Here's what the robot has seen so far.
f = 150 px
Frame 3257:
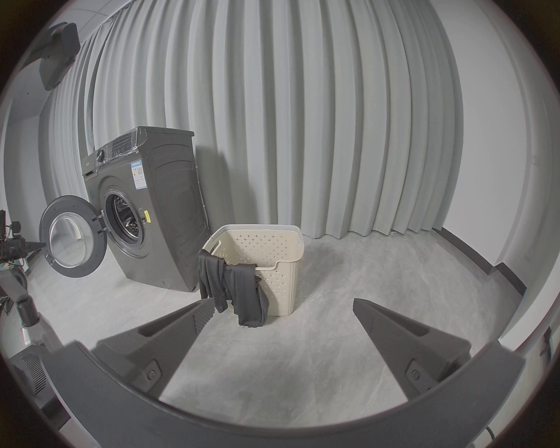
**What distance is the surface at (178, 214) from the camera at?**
654 mm.

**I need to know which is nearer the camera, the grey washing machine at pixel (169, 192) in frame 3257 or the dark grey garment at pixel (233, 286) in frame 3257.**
The dark grey garment.

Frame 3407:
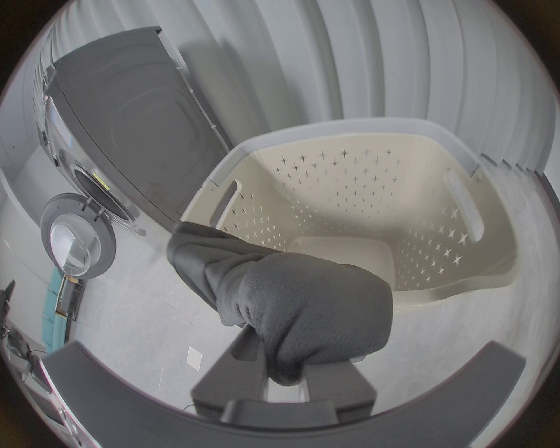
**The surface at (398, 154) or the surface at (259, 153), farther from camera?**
The surface at (259, 153).

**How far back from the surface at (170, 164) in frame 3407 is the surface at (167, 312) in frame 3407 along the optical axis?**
172 mm.

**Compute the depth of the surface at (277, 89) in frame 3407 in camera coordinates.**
491 mm.

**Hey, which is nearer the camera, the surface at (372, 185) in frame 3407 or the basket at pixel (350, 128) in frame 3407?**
The basket at pixel (350, 128) in frame 3407.

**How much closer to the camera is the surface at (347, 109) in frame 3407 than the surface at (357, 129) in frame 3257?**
327 mm.

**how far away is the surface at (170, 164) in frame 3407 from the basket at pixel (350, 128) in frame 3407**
439 mm.

